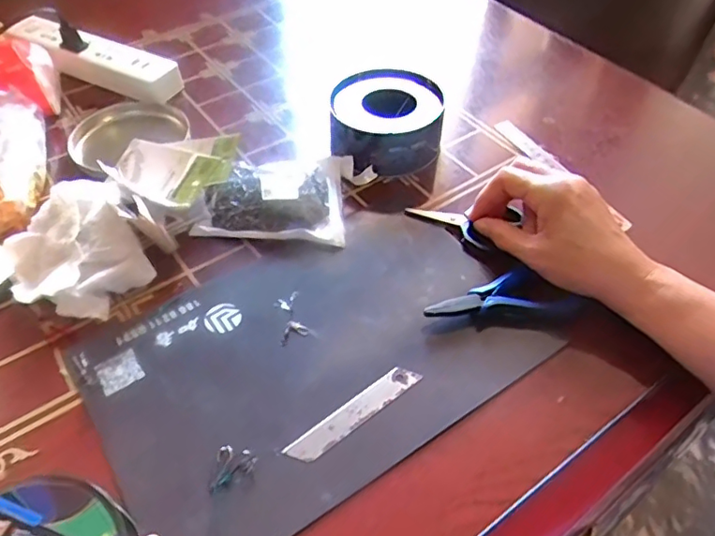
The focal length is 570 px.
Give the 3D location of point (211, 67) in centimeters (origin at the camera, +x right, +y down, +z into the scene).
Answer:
(-17.7, -24.2, 68.8)

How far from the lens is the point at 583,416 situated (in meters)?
0.390

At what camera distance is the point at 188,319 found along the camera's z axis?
434 millimetres

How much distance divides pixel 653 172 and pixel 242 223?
2.050 ft

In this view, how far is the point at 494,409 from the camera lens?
0.398 meters

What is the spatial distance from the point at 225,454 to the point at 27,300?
0.677 feet

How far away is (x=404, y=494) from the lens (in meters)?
0.350

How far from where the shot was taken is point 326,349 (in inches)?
16.52

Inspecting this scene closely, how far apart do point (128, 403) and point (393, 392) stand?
0.181 metres

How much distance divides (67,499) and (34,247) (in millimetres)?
231

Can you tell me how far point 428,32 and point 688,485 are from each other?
1.020 m

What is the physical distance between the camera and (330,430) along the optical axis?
1.223ft

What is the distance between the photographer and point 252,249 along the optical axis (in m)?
0.482

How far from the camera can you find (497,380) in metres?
0.413

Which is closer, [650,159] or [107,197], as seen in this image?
[107,197]

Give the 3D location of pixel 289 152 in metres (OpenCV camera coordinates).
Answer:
(-0.069, -0.116, 0.570)

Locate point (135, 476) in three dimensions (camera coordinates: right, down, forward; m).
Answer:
(-0.138, 0.129, 0.352)

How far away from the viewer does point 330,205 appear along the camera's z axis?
50.5 cm

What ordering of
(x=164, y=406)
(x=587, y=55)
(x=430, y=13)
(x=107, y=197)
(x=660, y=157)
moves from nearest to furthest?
(x=164, y=406), (x=107, y=197), (x=587, y=55), (x=660, y=157), (x=430, y=13)

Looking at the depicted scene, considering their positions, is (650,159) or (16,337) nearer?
(16,337)

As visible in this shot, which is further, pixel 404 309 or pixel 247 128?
pixel 247 128

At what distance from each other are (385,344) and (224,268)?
0.488 feet

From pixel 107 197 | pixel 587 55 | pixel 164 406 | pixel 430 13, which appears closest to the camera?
pixel 164 406
